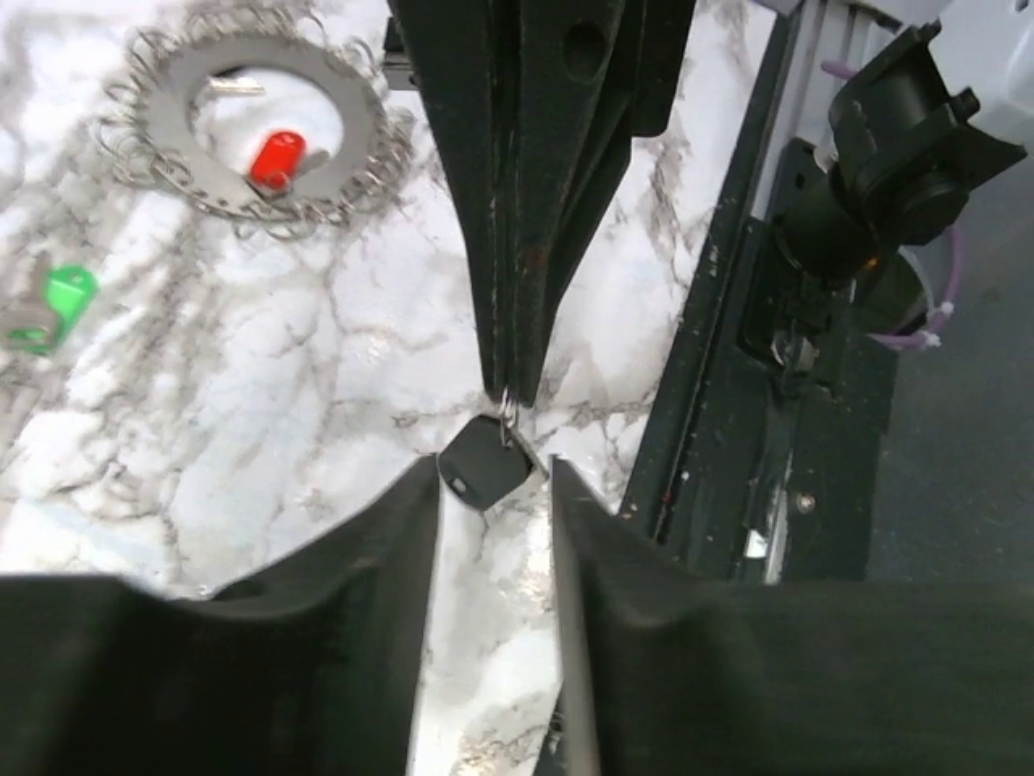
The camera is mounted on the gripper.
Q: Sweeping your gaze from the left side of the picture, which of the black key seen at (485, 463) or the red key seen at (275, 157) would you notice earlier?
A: The red key.
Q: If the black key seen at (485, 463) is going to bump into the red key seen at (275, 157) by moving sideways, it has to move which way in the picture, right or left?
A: Left.
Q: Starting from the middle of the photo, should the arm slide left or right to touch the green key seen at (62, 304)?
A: Left.
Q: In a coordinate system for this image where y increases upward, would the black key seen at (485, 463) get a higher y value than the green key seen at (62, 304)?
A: No.
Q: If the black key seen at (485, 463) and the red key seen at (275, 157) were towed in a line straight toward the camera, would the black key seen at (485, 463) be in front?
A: Yes.
